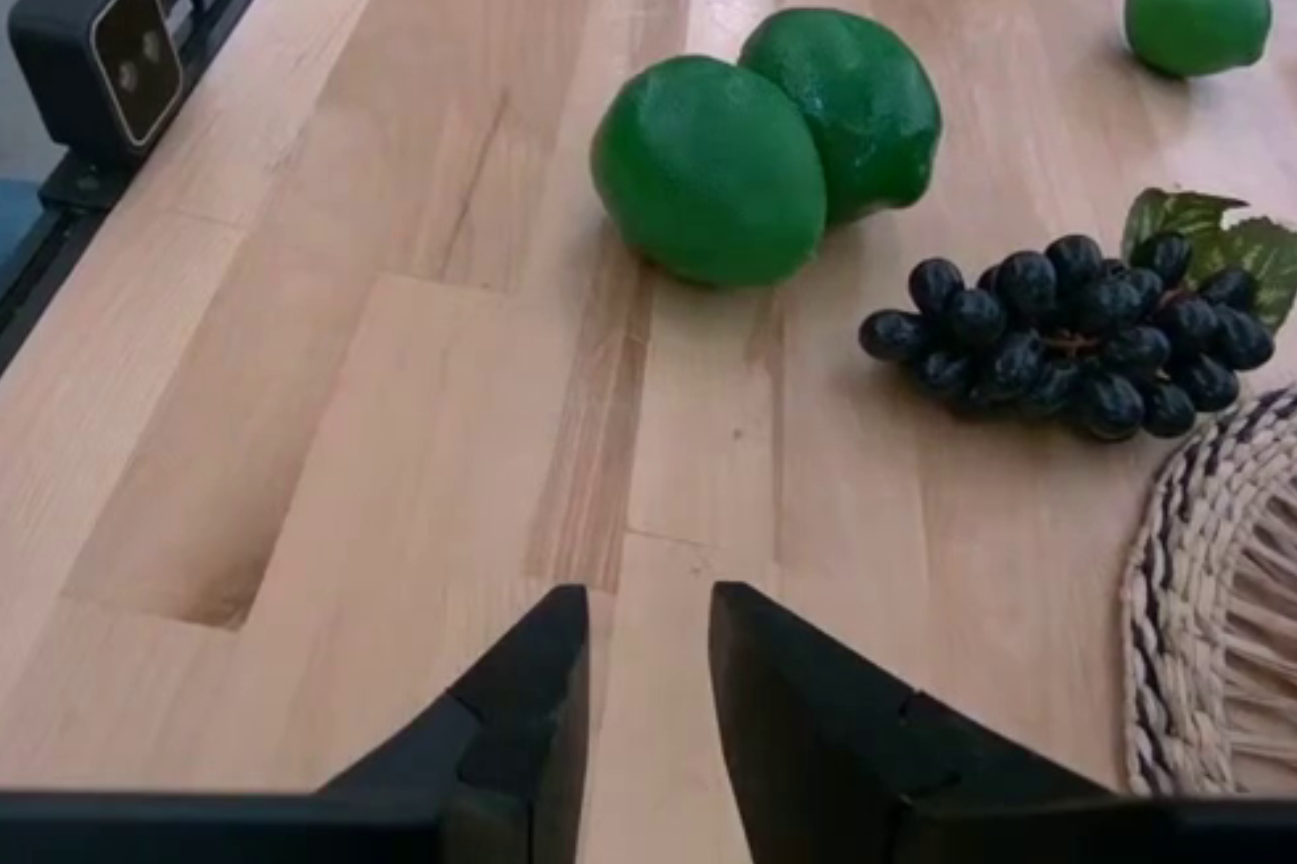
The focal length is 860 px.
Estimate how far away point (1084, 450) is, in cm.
29.1
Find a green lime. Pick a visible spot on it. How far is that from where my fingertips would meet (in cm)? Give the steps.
Where the fingertips would meet: pixel (646, 615), depth ≈ 10.9 cm
Green lime: pixel (703, 159), depth ≈ 26.2 cm
Ahead = object depth − fingertip depth = 26.2 − 10.9 = 15.3 cm
Right of the fingertips ≈ 3.3 cm
Down from the fingertips ≈ -11.4 cm
Straight-line distance = √(ahead² + right² + down²) = √(15.3² + 3.3² + (-11.4)²) = 19.4 cm
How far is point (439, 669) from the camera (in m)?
0.22
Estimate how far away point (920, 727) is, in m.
0.07
